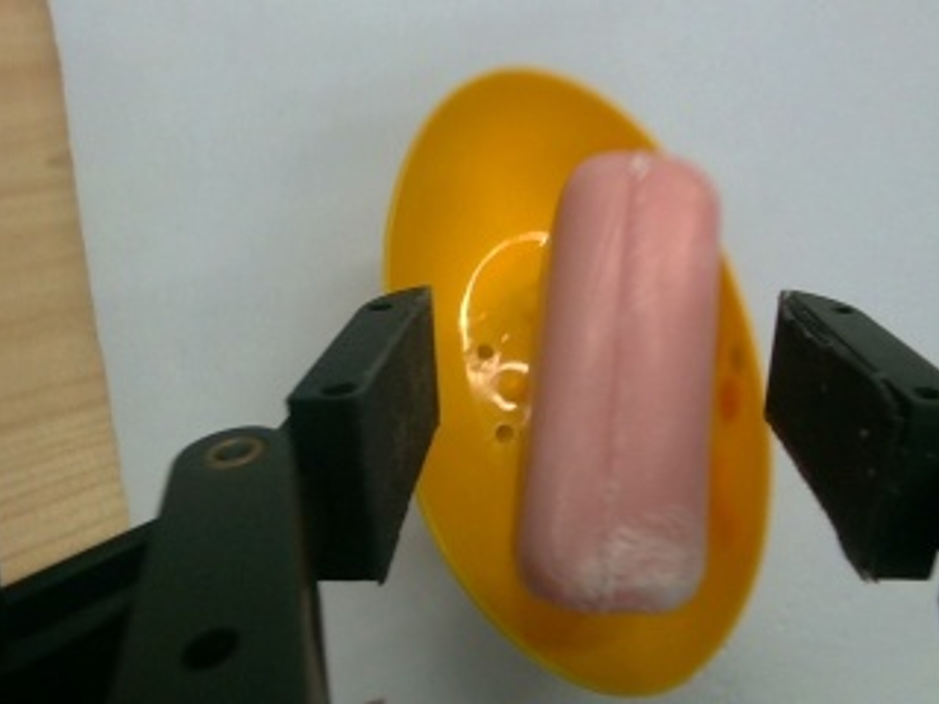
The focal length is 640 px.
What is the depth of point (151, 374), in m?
0.162
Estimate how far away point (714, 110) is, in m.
0.205
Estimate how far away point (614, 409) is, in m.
0.077
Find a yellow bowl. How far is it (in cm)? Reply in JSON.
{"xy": [523, 124], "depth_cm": 14.3}
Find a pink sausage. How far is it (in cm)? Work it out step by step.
Pixel: (617, 473)
Edges: (609, 612), (631, 155)
Span in the image = sqrt((631 - 609)^2 + (612 - 155)^2) = 458 px
Physical span ≈ 5.7 cm
Distance from the camera = focal length * physical span / span in the image = 640 * 5.7 / 458 = 8.0 cm
